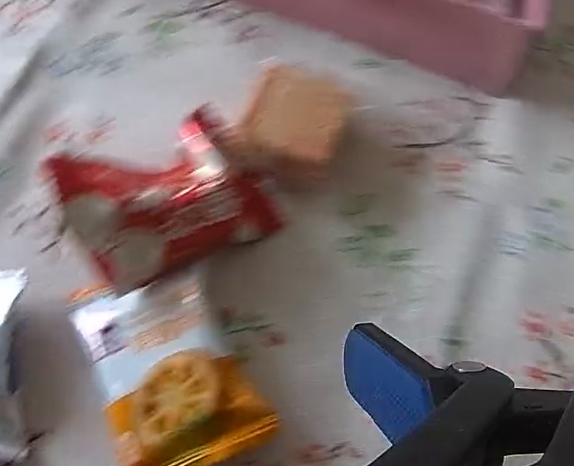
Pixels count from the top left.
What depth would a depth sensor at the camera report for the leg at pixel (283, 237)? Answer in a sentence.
I don't see the leg anywhere in the frame.

What's the distance from my viewpoint to the orange cracker packet at pixel (177, 388)? Answer in a sentence.
The orange cracker packet at pixel (177, 388) sits about 18.1 centimetres away.

If I'm looking through this camera, how far away is the point at (39, 16)? Answer in a sentence.
It's about 25.3 centimetres away.

